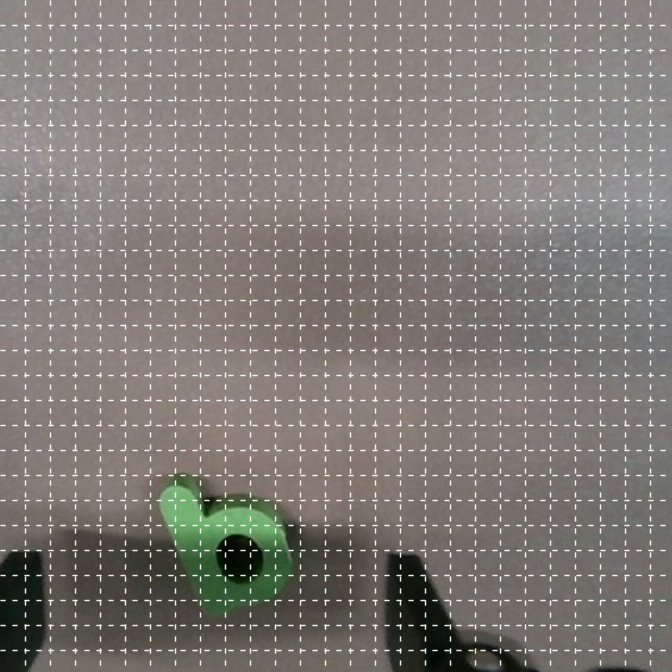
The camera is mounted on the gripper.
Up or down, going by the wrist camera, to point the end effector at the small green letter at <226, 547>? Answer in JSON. {"estimate": "up"}
